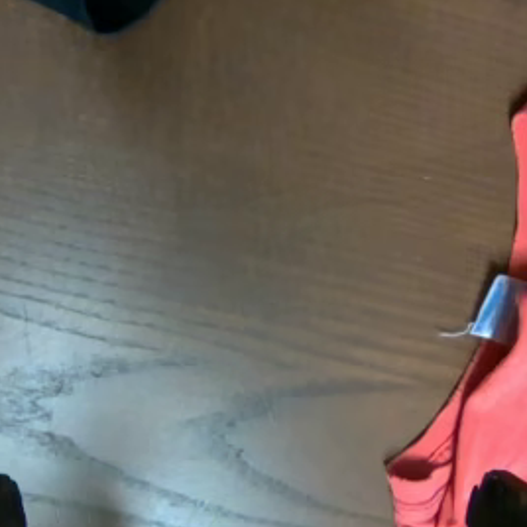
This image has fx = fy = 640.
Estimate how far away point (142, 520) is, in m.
0.303
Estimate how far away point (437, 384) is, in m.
0.315
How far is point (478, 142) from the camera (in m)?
0.293
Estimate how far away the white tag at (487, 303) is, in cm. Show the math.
Physical span ~ 2.9 cm
Opposite edges: (478, 336), (494, 279)
Span in the image = sqrt((494 - 478)**2 + (336 - 279)**2) = 59 px
Distance from the camera = focal length * physical span / span in the image = 640 * 2.9 / 59 = 31.5 cm
